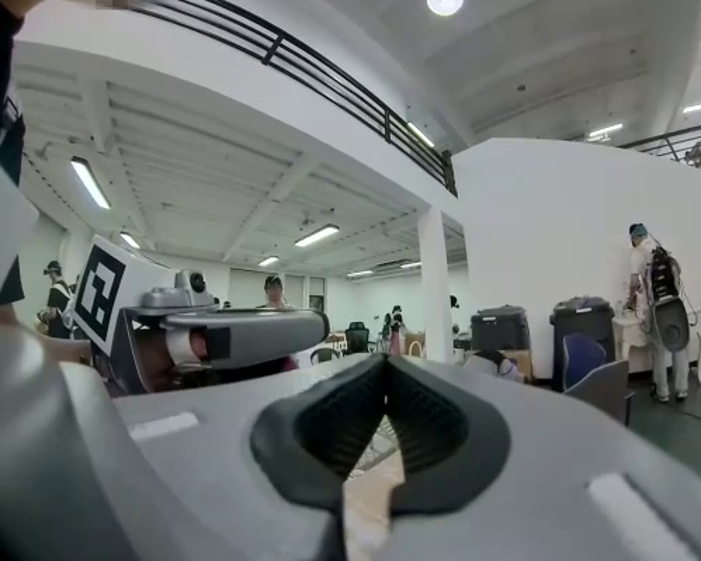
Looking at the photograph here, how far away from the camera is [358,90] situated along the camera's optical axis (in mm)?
1937

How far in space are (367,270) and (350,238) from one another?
1.772 meters

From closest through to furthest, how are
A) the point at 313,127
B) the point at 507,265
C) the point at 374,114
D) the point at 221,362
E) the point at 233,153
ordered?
the point at 221,362 → the point at 313,127 → the point at 233,153 → the point at 374,114 → the point at 507,265

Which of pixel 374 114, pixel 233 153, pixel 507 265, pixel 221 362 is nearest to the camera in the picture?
pixel 221 362

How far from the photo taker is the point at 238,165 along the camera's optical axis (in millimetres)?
1913

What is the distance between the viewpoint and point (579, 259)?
1.652 meters

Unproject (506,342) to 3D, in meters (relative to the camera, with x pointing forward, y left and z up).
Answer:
(1.740, -1.505, -0.661)

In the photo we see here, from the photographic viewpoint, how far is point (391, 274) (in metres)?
5.765

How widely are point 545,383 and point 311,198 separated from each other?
3.878m

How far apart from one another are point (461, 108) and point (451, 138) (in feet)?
4.325

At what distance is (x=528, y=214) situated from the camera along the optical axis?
211.6cm

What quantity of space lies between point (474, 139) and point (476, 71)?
1.980 m

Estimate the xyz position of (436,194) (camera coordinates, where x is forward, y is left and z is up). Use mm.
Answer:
(2407, -1079, 1090)

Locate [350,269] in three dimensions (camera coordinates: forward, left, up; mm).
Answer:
(5922, 5, 310)

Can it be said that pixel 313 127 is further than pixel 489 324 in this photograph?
No

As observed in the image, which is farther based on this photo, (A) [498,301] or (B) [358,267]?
(B) [358,267]

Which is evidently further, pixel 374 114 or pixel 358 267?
pixel 358 267

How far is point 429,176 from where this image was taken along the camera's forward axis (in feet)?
7.714

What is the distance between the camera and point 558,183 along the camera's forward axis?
5.813 ft

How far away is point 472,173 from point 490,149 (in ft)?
1.636

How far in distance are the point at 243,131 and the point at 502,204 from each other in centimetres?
322.2

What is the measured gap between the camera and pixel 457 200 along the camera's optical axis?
284.4 centimetres

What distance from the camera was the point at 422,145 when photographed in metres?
2.683
